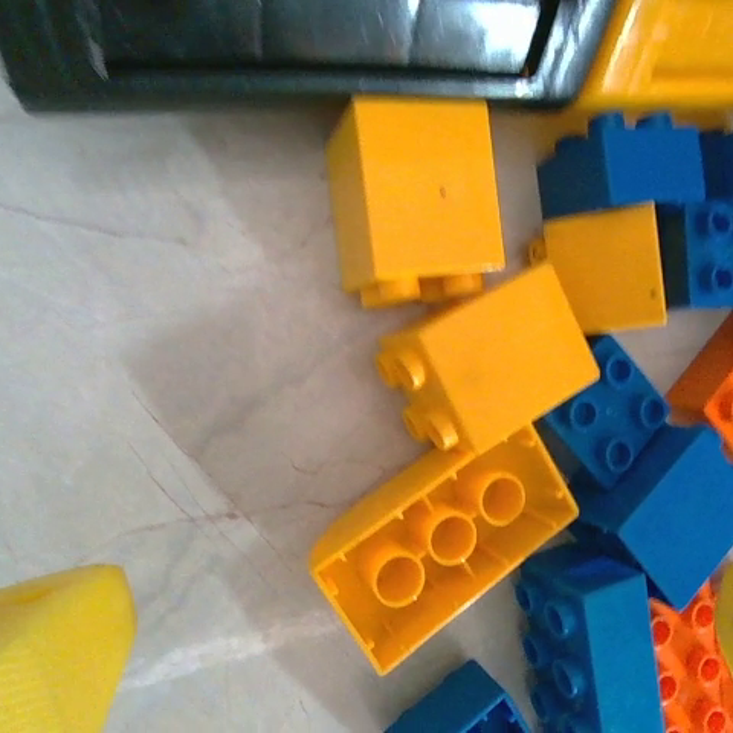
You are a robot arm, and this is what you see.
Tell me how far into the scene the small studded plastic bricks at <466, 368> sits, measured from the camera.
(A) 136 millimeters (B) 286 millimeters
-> A
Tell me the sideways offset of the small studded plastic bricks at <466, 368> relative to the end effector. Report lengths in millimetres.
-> 10 millimeters right
